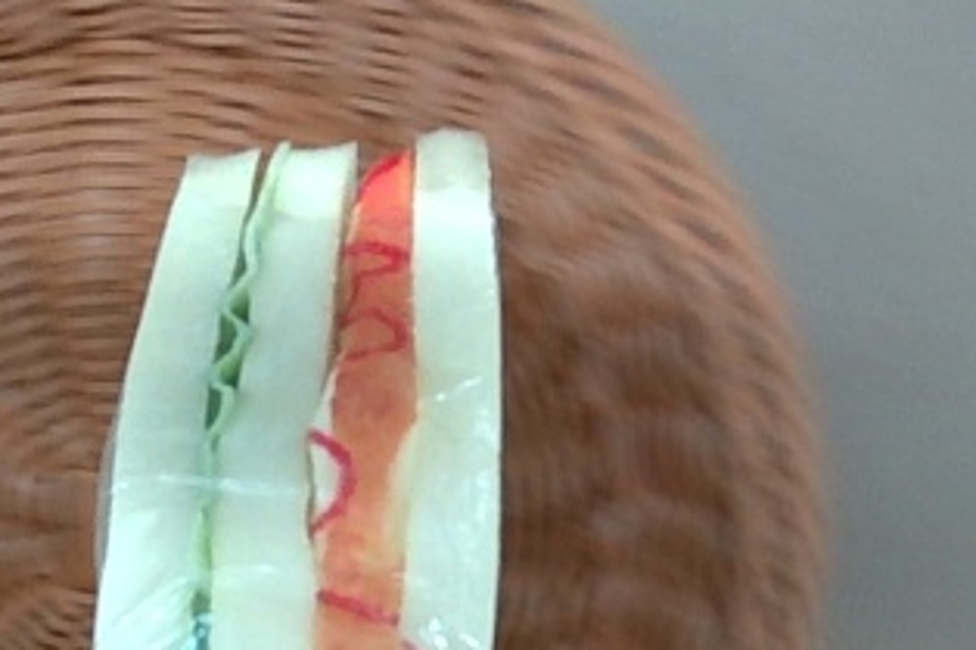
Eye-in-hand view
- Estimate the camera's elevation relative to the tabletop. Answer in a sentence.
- It's 29.0cm up.
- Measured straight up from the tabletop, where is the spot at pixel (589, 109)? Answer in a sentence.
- It's 5.9cm up.
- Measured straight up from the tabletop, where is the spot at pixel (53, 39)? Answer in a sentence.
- It's 1.6cm up.
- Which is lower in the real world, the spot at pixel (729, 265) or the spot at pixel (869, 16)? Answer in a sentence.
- The spot at pixel (869, 16) is lower.
